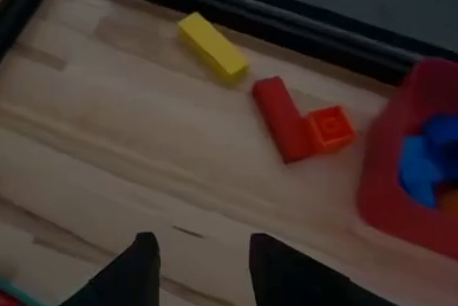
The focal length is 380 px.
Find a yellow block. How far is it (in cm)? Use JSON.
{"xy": [214, 47], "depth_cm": 34.0}
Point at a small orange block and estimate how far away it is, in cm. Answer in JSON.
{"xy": [329, 125], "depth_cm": 31.5}
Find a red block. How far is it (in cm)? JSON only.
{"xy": [276, 116], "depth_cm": 31.8}
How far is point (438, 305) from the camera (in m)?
0.283
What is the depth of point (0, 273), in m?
0.269
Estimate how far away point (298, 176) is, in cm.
31.4
